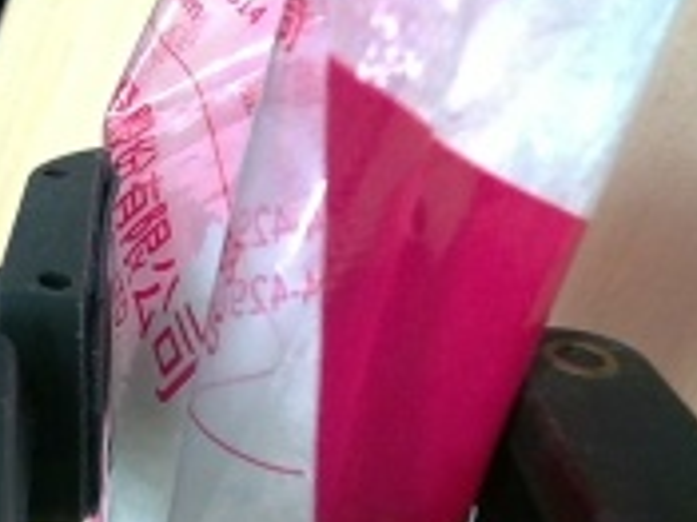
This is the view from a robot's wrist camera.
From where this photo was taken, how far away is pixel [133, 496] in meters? 0.07
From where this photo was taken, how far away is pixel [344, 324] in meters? 0.06
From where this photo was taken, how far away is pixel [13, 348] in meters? 0.07
